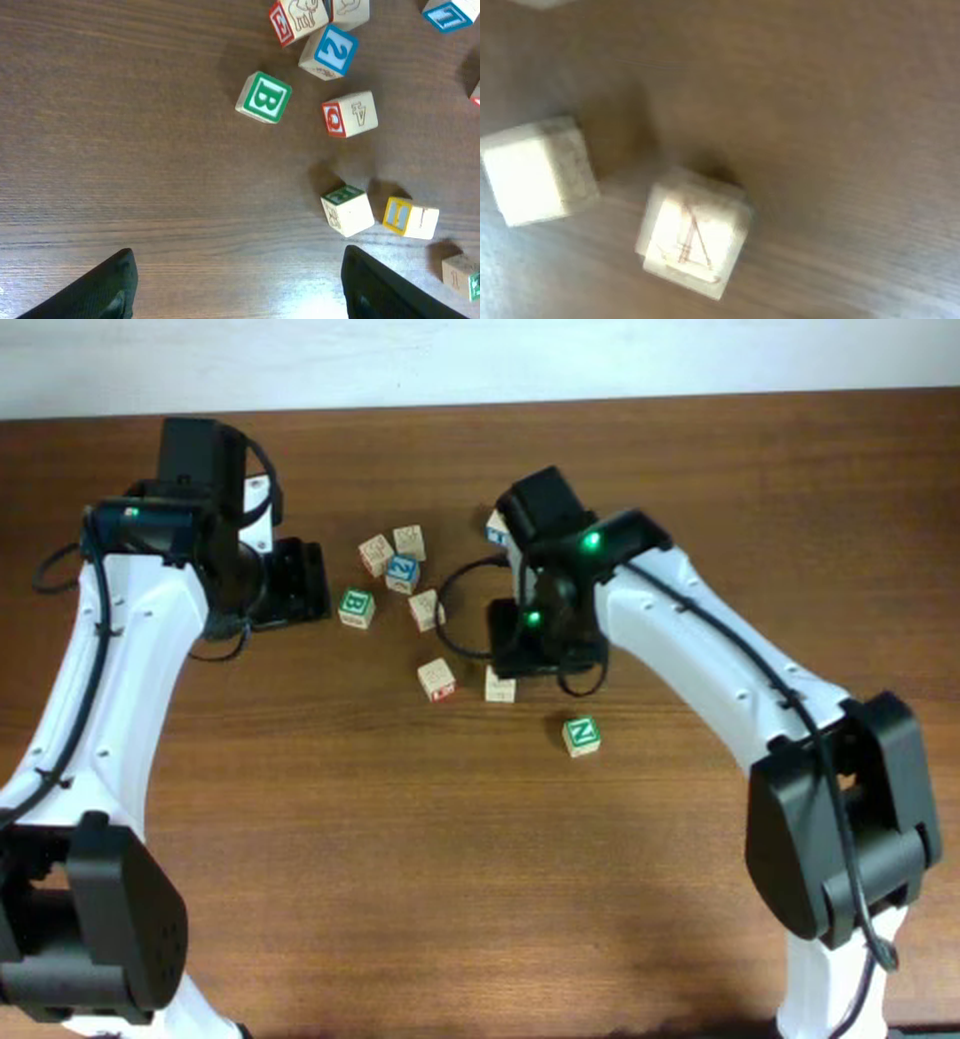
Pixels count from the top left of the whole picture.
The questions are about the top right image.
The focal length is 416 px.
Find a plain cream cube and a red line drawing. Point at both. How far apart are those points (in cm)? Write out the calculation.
Plain cream cube: at (535, 170), depth: about 15.3 cm
Red line drawing: at (696, 232), depth: about 14.1 cm
Difference in the image plane: about 6.3 cm
Depth difference = 15.3 - 14.1 = 1.2 cm
Distance = sqrt(difference in the image plane^2 + depth difference^2) = sqrt(6.3^2 + 1.2^2) = 6.4 cm
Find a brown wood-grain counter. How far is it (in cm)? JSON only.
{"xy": [896, 129], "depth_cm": 14.4}
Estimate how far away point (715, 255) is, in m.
0.141
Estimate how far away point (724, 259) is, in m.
0.141
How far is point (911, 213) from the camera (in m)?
0.149
